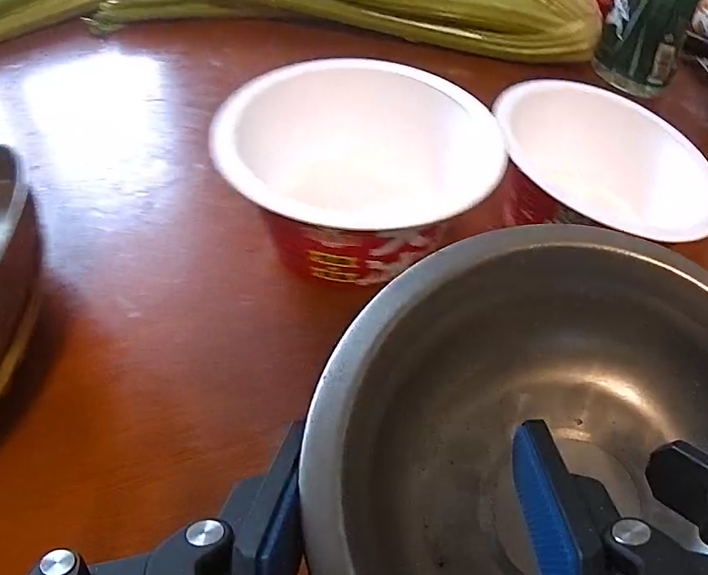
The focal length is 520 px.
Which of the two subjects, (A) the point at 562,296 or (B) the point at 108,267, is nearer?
(A) the point at 562,296

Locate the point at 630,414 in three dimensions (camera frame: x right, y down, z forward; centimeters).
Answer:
(8.3, 3.9, 13.7)

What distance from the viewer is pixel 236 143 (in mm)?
179

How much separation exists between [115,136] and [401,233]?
7.63 inches

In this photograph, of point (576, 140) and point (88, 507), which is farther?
point (576, 140)

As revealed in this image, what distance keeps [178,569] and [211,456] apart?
93 millimetres

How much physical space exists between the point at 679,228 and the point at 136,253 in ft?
0.727

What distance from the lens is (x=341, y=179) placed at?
0.764 feet

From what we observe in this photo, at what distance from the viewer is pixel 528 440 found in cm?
10.3

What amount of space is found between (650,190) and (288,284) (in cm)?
17.8

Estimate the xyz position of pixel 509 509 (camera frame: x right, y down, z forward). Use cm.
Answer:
(4.1, 6.1, 12.8)

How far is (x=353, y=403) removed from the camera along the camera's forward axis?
0.345ft

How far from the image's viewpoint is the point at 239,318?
0.634 feet

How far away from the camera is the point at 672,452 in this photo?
0.105 metres

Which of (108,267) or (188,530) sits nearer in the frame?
(188,530)

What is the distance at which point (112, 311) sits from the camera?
7.56 inches

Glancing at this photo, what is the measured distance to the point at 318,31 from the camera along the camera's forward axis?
35.2 cm
